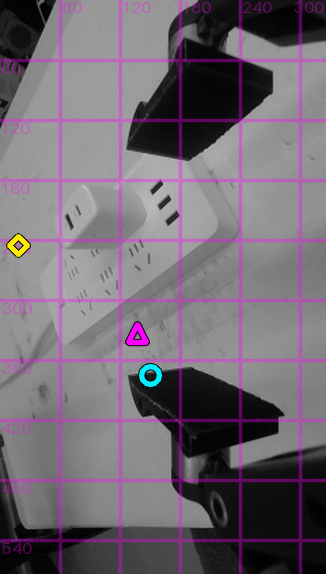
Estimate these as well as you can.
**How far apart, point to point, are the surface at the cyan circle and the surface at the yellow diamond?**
382 mm

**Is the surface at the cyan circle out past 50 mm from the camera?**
yep

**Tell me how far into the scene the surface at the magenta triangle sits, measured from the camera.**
277 mm

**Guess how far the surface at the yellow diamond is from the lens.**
422 mm

